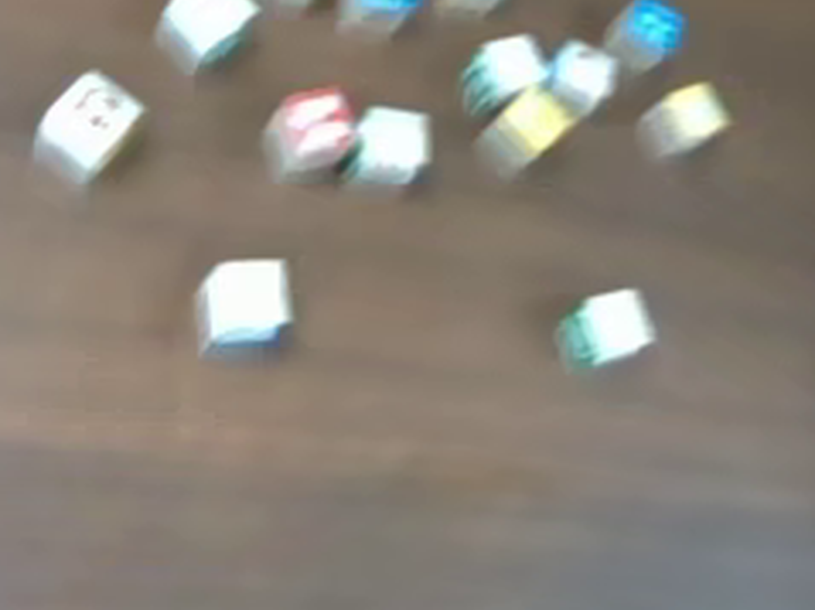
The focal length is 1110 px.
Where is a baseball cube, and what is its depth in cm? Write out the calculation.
Location: (243, 298)
Edges: (245, 260), (245, 356)
Size in the image = 356 - 260 = 96 px
Physical size ≈ 4.4 cm
Distance from the camera = focal length * physical size / size in the image = 1110 * 4.4 / 96 = 50.9 cm
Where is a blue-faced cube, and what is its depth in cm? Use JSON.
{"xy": [642, 39], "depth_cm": 66.5}
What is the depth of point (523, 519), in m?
0.537
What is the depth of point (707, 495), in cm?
58.3
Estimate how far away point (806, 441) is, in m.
0.623
